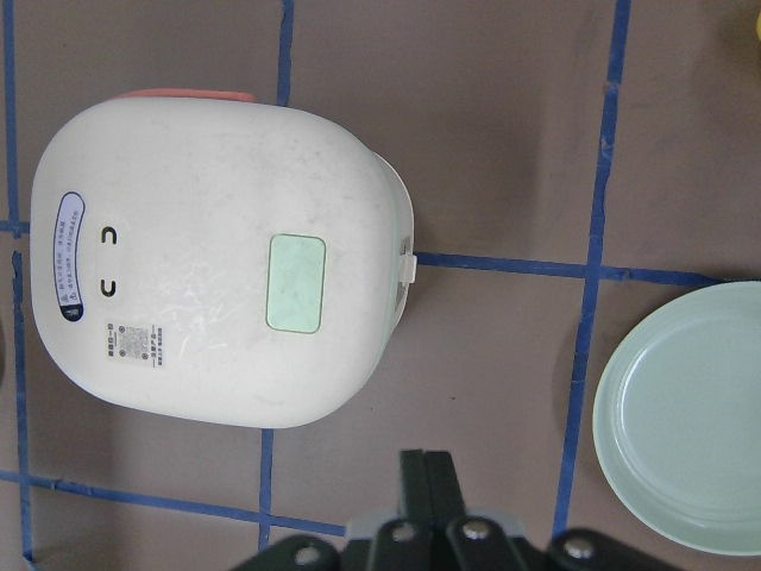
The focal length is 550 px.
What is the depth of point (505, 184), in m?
0.412
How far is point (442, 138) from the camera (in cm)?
41.5
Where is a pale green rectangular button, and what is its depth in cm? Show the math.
Location: (297, 256)
Endpoints: (292, 330), (298, 235)
Apparent span = √((298 − 292)² + (330 − 235)²) = 95 px
True span ≈ 4.4 cm
Depth = focal length × true span ÷ apparent span = 550 × 4.4 ÷ 95 = 25.5 cm
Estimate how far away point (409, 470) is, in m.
0.145
